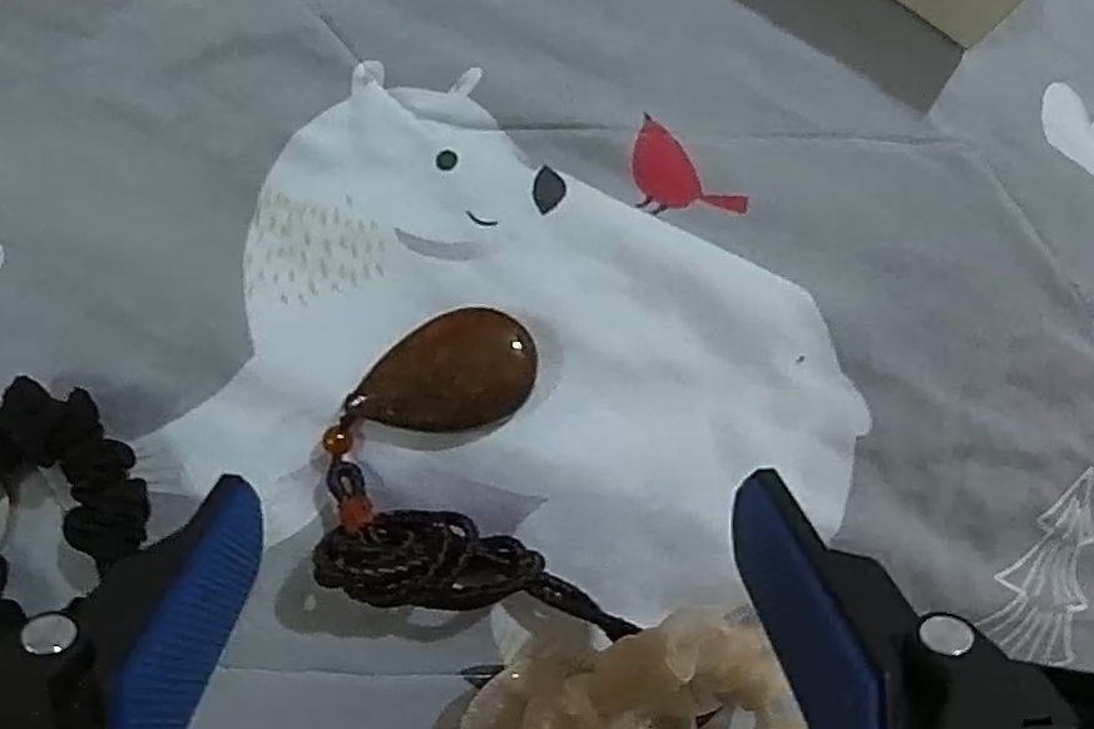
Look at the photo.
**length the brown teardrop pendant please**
0.034 meters

